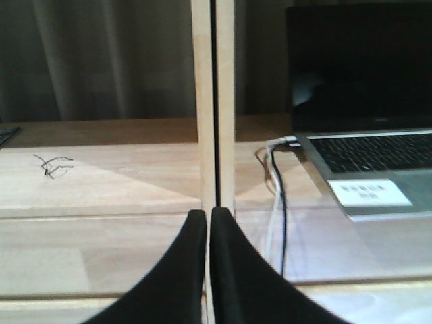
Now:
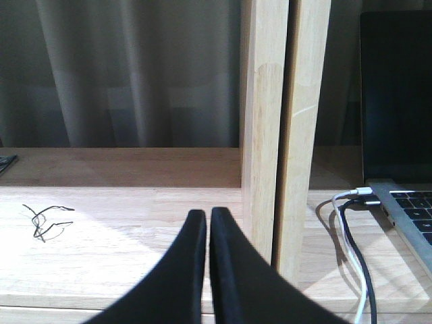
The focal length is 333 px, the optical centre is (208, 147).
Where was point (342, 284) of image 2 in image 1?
[266, 191]
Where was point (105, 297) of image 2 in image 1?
[104, 205]
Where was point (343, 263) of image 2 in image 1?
[268, 180]
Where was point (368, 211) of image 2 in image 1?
[292, 152]
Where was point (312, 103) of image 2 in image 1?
[229, 59]
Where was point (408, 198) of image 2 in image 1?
[320, 141]
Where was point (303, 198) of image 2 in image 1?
[231, 123]
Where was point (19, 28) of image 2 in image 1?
[16, 22]
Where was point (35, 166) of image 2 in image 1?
[35, 134]
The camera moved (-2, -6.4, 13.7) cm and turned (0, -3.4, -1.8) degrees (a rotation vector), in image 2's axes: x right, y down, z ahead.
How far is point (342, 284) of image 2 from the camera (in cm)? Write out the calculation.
Match in image 1: (266, 191)
Lens distortion: small
Corrected for the turn = (266, 191) rotated by (0, 3.4, 1.8) degrees = (285, 194)
Shift in y = 194 - 284 = -90 px
Pixels from centre = 194 - 147 = 47 px
Depth = (focal length · move down - pixels from centre · move ahead) / shift = (333 · (-6.4) - 47 · 13.7) / (-90) = (-2131.2 - 643.9) / (-90) = -2775.1 / (-90) = 30.8 cm
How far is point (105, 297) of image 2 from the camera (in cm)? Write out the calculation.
Match in image 1: (104, 205)
Lens distortion: small
Corrected for the turn = (104, 205) rotated by (0, 3.4, 1.8) degrees = (124, 201)
Shift in y = 201 - 297 = -96 px
Pixels from centre = 201 - 147 = 54 px
Depth = (focal length · move down - pixels from centre · move ahead) / shift = (333 · (-6.4) - 54 · 13.7) / (-96) = (-2131.2 - 739.8) / (-96) = -2871 / (-96) = 29.9 cm
